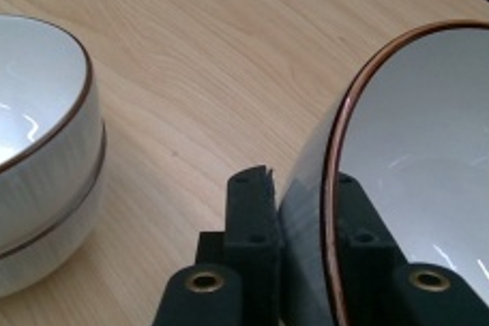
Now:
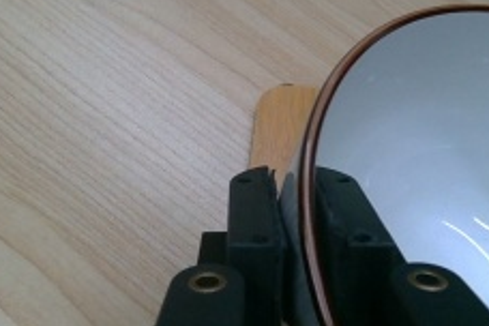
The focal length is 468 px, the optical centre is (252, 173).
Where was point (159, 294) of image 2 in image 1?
hidden
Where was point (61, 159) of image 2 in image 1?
hidden
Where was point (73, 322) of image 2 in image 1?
hidden
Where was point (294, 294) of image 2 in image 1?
on the gripper
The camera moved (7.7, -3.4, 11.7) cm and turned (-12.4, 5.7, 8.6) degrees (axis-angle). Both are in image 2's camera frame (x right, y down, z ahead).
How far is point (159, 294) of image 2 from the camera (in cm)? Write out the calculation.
Match in image 1: hidden, so can't triangulate
Estimated depth ≈ 13.7 cm
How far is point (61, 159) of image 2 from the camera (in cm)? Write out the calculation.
Match in image 1: hidden, so can't triangulate
Estimated depth ≈ 15.2 cm
